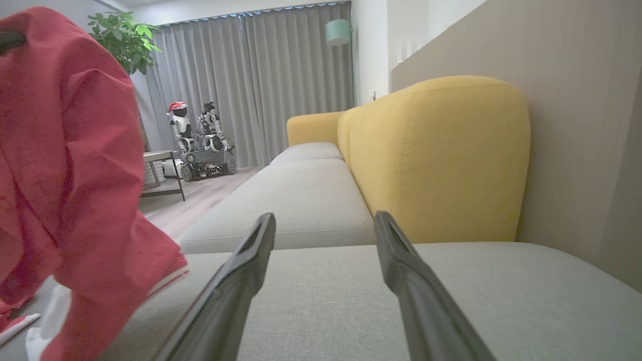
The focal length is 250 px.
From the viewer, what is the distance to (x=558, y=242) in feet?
1.594

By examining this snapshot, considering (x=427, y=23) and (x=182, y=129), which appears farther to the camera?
(x=182, y=129)

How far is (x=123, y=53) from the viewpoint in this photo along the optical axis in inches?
103.29

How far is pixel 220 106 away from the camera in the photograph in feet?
11.795

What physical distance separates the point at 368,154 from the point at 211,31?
3.693m

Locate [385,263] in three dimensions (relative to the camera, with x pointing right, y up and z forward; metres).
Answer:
(0.022, -0.022, 0.086)

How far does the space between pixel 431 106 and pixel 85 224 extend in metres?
0.563

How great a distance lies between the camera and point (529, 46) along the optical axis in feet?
1.706

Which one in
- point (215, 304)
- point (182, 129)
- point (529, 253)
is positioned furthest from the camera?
point (182, 129)

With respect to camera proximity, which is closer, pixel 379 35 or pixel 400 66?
pixel 400 66

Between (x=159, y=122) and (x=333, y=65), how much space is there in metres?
2.691

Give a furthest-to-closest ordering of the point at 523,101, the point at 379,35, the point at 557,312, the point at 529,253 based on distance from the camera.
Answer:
the point at 379,35, the point at 523,101, the point at 529,253, the point at 557,312

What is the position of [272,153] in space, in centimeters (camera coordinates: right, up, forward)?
(-75.3, 72.6, 379.8)

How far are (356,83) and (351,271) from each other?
128.84 inches

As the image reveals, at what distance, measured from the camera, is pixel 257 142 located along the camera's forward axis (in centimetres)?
375.1

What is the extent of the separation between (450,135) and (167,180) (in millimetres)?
3559

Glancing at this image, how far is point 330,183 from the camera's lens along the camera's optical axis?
97.6cm

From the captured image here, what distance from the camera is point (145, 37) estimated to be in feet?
9.191

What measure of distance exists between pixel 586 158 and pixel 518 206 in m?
0.161

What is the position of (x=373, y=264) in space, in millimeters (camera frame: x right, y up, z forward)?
(82, -103, 394)

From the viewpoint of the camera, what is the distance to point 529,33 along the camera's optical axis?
0.517 meters

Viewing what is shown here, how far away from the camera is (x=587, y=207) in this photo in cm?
42.6

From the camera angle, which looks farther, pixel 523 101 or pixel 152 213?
pixel 152 213
